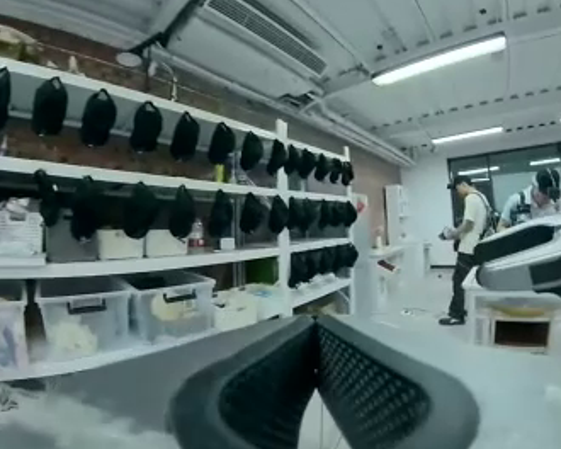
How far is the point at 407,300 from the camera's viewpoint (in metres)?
3.354

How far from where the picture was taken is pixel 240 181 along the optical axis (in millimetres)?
1922

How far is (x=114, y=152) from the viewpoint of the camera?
1608 mm

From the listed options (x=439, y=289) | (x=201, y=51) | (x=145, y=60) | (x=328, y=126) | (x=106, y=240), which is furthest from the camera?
(x=439, y=289)

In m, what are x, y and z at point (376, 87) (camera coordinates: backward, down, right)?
(-2.777, -1.706, 1.192)

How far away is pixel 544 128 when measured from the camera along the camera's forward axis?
3335mm

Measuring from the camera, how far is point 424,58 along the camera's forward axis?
5.383ft

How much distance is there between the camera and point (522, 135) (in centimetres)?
366.0

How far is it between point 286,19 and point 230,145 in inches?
50.80

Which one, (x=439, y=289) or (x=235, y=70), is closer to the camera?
(x=235, y=70)

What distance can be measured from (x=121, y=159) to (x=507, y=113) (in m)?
4.651

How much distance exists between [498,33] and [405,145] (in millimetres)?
3854

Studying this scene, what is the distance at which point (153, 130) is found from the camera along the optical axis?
1162 millimetres

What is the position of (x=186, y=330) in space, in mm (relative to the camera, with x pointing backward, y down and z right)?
(-1340, 579, -511)

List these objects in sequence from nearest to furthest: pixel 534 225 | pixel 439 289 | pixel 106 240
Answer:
pixel 534 225 → pixel 106 240 → pixel 439 289

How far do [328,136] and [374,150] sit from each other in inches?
48.89

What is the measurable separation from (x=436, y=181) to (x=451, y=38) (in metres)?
3.852

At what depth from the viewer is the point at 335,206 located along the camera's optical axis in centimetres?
230.1

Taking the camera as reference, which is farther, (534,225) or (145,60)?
(145,60)

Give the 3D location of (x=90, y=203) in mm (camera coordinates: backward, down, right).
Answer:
(-962, -68, -795)

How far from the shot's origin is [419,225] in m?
5.196

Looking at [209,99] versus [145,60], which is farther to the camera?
[209,99]

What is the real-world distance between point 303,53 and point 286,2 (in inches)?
17.45
